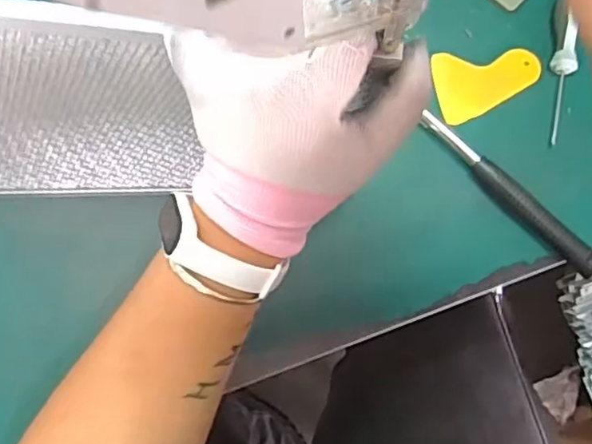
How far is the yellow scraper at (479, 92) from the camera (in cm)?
56.1
